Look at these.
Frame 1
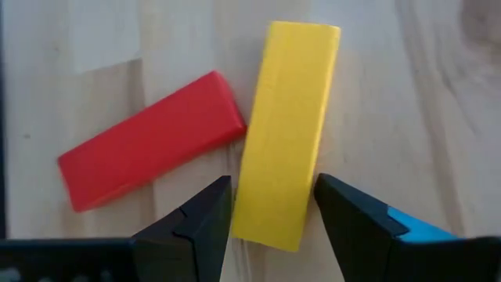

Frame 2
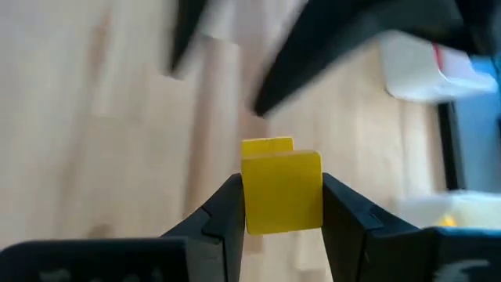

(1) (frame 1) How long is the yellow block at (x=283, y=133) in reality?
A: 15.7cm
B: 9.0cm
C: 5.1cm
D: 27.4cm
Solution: B
